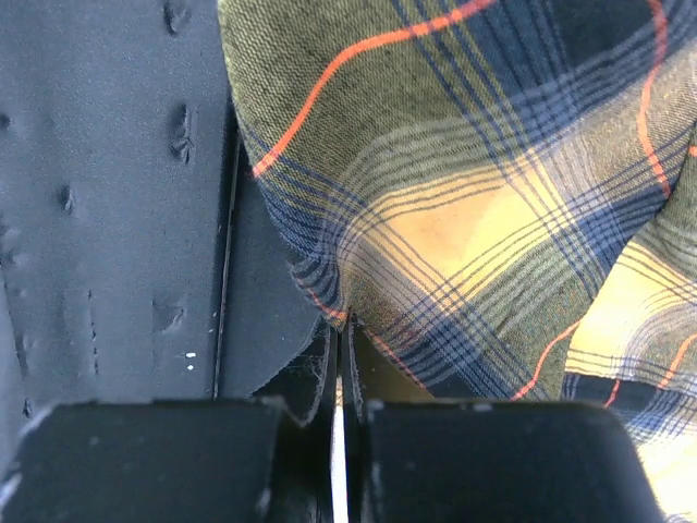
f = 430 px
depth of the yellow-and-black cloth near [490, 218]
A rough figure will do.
From the viewpoint of this photo, the yellow-and-black cloth near [490, 218] is 13 centimeters away.

